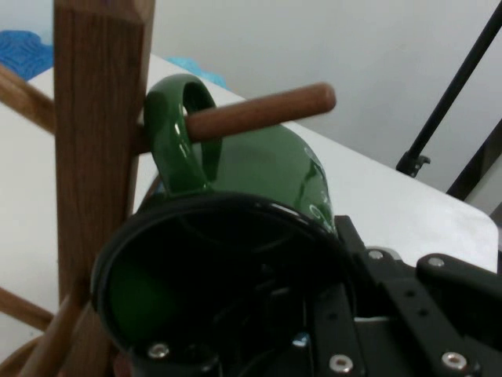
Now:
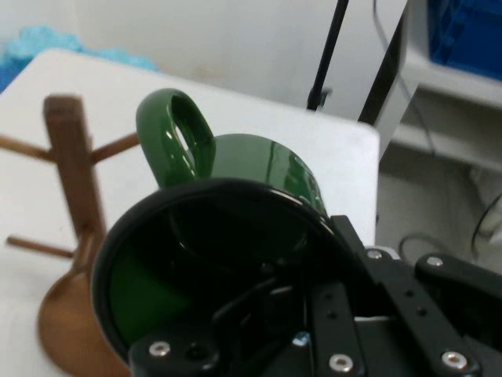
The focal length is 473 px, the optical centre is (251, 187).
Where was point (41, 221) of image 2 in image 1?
[39, 242]
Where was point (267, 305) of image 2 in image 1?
moved
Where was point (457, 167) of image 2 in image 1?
out of view
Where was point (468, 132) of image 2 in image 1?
out of view
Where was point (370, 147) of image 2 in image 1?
[487, 240]
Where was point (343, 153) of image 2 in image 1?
[454, 240]
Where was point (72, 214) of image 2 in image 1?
[65, 246]
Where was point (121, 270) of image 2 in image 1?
on the gripper
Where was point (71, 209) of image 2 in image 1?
[65, 237]
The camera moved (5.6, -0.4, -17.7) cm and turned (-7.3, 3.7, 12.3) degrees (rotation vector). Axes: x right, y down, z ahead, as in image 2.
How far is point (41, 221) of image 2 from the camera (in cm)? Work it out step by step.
In image 1: (39, 242)
Lens distortion: small
With the camera's turn undone = (39, 242) rotated by (7.3, -3.7, -12.3) degrees = (15, 231)
Disparity in x = 15 - 41 = -26 px
Pixels from centre = 15 - 251 = -236 px
Depth = (focal length × move right - pixels from centre × move ahead) / disparity = (473 × 5.6 - (-236) × (-17.7)) / (-26) = (2648.8 - 4177.2) / (-26) = -1528.4 / (-26) = 58.8 cm
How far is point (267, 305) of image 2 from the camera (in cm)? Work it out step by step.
In image 1: it moved, so can't triangulate
Depth ≈ 13.6 cm
